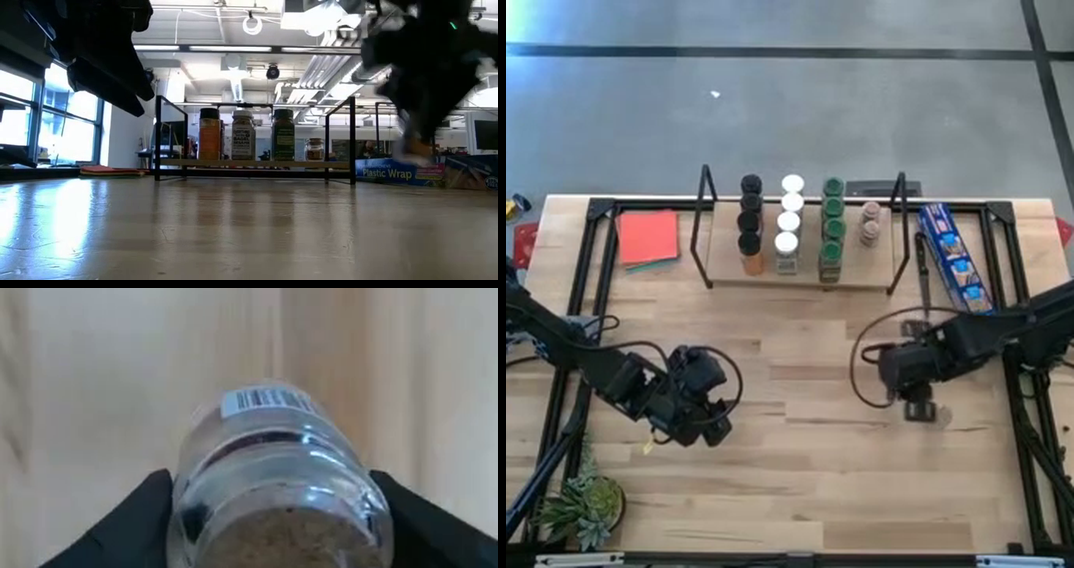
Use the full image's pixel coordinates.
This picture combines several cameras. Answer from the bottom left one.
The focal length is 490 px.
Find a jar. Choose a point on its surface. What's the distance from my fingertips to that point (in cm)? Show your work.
Where the fingertips would meet: at (270, 493), depth ~ 10.9 cm
Jar: at (278, 531), depth ~ 7.2 cm
Forward = object depth - fingertip depth = 7.2 - 10.9 = -3.7 cm
Right of the fingertips ~ -0.3 cm
Down from the fingertips ~ -0.1 cm
Straight-line distance = sqrt(forward**2 + right**2 + down**2) = sqrt((-3.7)**2 + (-0.3)**2 + (-0.1)**2) = 3.7 cm
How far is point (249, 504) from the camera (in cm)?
7.2
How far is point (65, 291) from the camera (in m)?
0.152
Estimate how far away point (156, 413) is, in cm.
15.9
